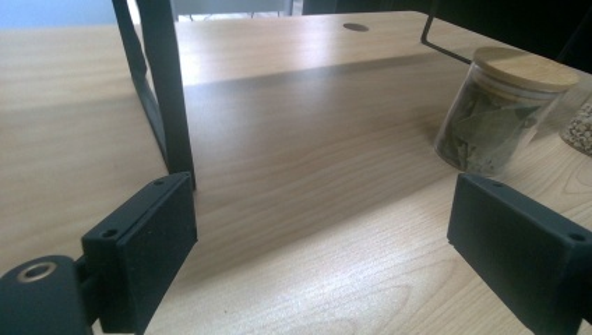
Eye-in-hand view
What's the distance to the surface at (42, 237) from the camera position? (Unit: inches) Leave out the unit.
6.7
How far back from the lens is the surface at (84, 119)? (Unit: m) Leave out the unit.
0.258
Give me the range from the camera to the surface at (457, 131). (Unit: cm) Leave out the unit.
25.2
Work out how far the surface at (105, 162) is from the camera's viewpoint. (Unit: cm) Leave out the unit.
22.1
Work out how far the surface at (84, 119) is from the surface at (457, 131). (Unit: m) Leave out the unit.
0.316
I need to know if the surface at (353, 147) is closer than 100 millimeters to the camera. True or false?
false
